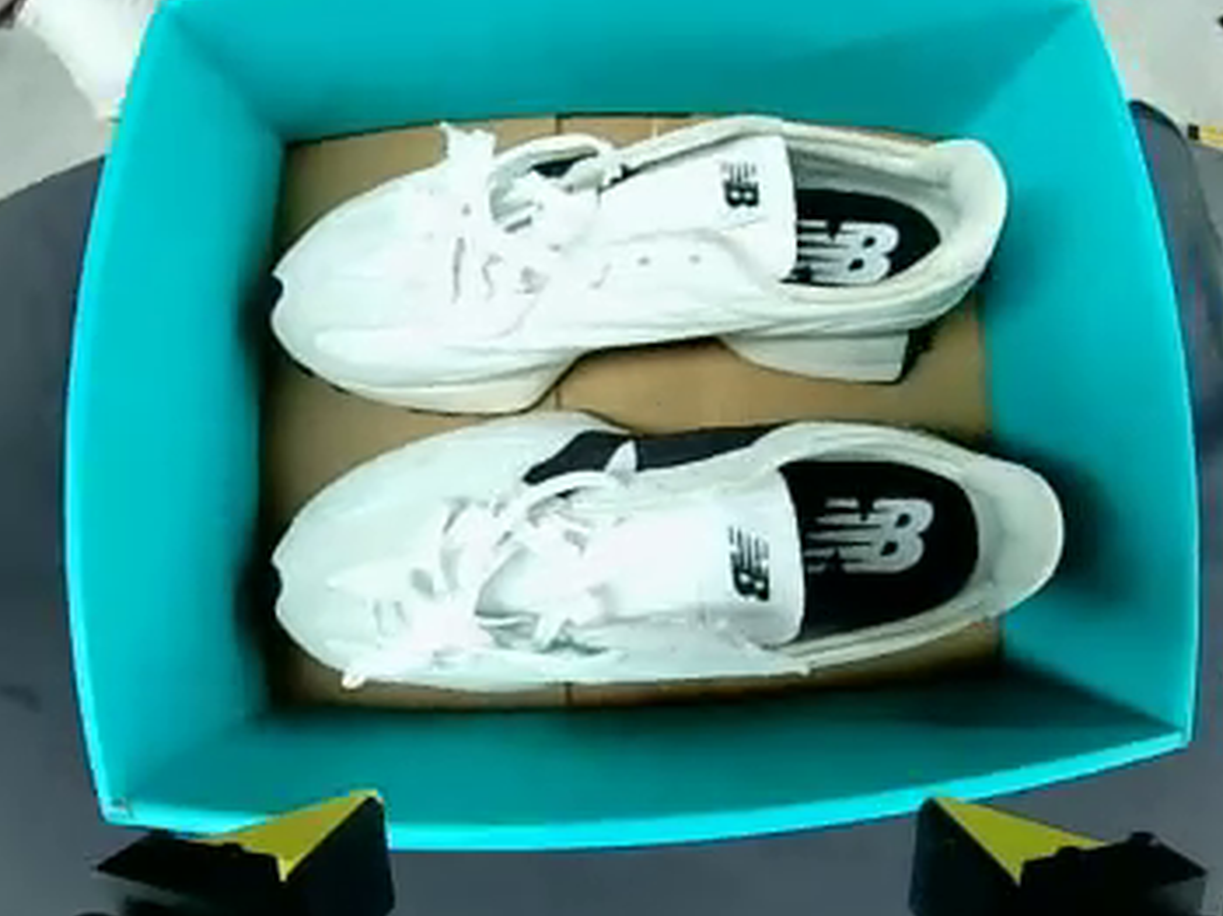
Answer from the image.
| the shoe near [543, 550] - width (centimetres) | 8.3 |
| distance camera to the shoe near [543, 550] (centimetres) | 23.1 |
